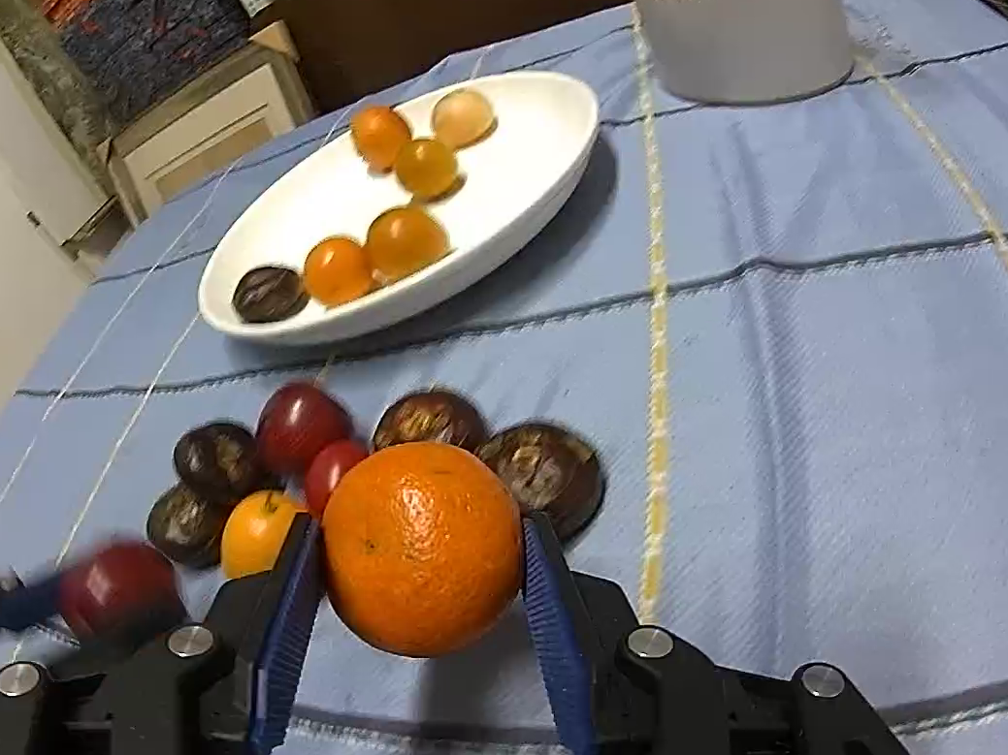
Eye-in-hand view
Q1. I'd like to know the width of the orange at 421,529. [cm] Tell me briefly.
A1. Best guess: 3.8 centimetres.

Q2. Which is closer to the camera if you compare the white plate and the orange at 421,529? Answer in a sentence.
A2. It looks like the orange is nearer.

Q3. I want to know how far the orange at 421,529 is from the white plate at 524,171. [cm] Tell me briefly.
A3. Looks like 26.8 centimetres.

